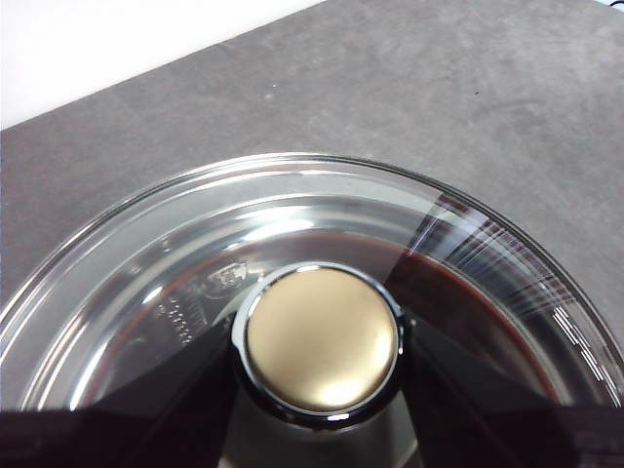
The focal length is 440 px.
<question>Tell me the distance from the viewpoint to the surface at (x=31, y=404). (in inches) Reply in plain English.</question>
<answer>The surface at (x=31, y=404) lies at roughly 5.9 inches from the camera.</answer>
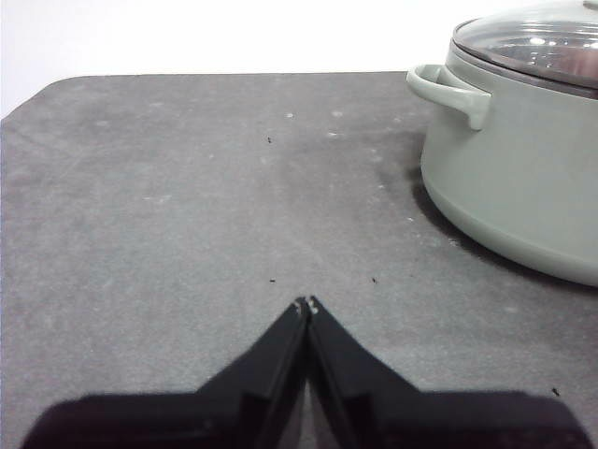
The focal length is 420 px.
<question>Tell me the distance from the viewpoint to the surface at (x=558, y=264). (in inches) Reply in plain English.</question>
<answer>The surface at (x=558, y=264) lies at roughly 11.1 inches from the camera.</answer>
